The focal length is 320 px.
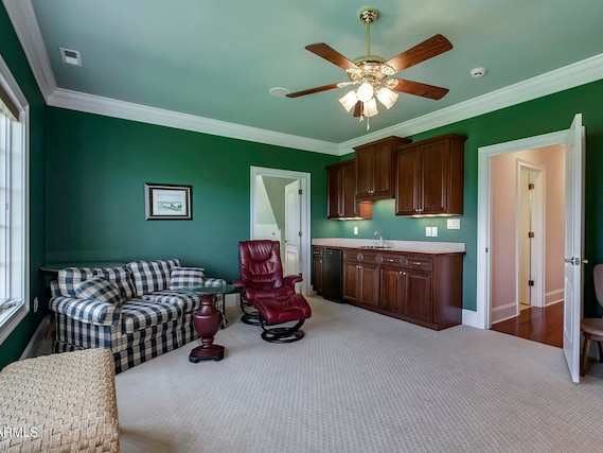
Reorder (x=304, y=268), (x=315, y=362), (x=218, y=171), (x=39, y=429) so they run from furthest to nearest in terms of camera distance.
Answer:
(x=304, y=268) > (x=218, y=171) > (x=315, y=362) > (x=39, y=429)

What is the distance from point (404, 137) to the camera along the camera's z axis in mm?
4693

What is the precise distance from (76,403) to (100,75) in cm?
322

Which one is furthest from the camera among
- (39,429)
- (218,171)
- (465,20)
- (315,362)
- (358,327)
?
(218,171)

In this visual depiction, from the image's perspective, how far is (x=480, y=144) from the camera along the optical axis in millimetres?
3787

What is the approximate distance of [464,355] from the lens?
2.97 m

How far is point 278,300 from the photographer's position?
11.8 ft

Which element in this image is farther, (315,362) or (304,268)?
(304,268)

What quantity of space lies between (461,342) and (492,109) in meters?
2.64

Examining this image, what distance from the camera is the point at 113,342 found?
2691mm

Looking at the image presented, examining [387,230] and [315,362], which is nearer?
[315,362]

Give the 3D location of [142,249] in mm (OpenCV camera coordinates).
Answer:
(-2036, 300, 4220)

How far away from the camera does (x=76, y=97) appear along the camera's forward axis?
3.79m

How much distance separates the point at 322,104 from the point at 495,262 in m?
2.95

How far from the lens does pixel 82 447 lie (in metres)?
1.13

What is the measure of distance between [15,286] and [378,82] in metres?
3.27

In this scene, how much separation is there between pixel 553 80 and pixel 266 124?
3.46m

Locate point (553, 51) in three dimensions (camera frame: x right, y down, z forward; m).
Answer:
(2.17, -1.50, 2.68)

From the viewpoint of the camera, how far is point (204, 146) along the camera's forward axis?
4.66 m

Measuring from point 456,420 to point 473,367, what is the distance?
903mm

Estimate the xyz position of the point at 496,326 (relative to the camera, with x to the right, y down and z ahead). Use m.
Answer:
(2.39, 1.22, 3.85)

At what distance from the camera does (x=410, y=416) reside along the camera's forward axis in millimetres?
2042

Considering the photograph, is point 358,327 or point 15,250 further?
point 358,327
